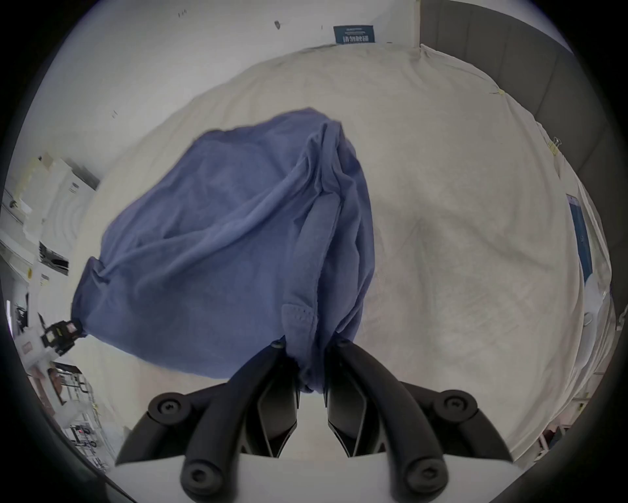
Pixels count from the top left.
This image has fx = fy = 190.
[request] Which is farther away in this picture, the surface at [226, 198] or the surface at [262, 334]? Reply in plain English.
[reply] The surface at [226, 198] is farther.
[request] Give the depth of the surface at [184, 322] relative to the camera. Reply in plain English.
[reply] That's 16.8 cm.
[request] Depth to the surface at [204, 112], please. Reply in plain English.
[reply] Close to 33.6 cm.
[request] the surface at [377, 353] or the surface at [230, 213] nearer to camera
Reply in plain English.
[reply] The surface at [377, 353] is closer to the camera.
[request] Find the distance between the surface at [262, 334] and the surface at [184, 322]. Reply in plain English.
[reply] Around 10.2 cm.
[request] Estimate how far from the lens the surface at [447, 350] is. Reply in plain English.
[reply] 10.6 cm, roughly.
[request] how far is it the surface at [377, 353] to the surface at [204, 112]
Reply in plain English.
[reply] I get 58.8 cm.
